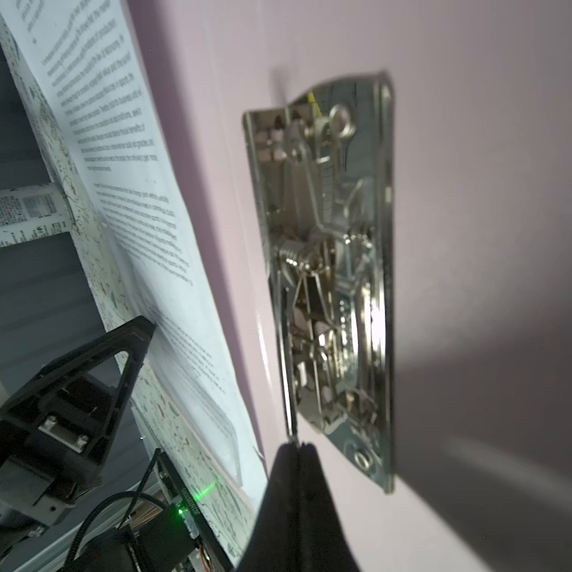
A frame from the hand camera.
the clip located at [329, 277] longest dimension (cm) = 9.0
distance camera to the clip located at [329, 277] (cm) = 7.9
